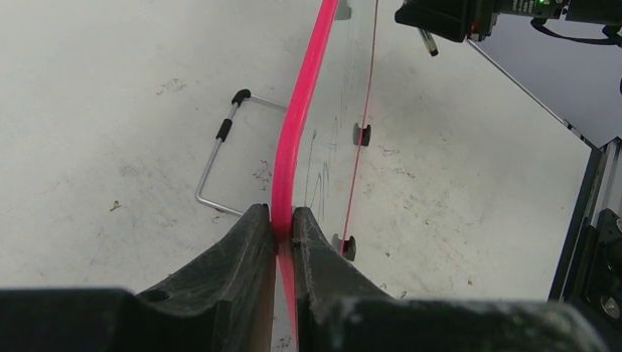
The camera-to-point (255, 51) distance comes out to 554 mm.
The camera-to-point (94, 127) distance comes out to 412 mm.
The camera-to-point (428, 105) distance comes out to 645 mm.
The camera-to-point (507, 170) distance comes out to 644 mm.
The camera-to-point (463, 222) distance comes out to 553 mm.
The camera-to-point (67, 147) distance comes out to 392 mm.
